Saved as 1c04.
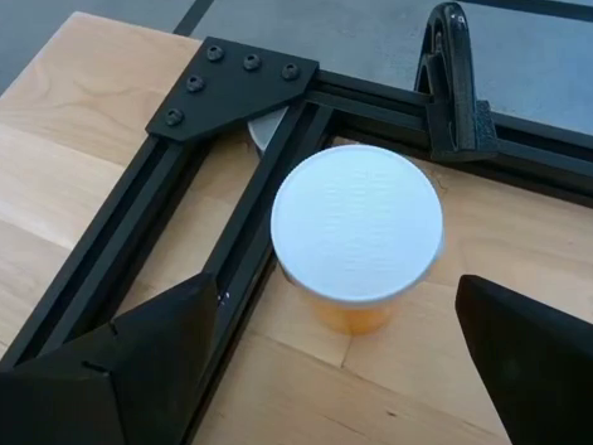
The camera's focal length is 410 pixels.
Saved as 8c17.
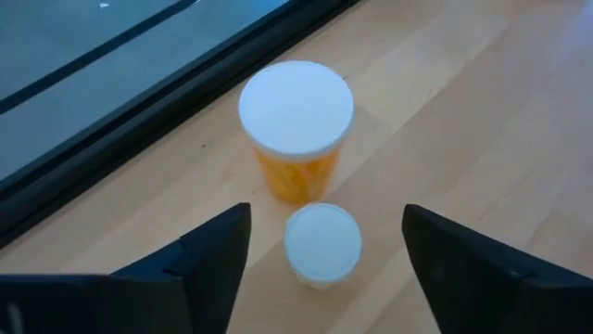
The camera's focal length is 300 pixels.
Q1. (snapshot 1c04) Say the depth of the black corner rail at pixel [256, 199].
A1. 16.8 cm

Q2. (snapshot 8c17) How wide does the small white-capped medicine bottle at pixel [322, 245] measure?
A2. 2.7 cm

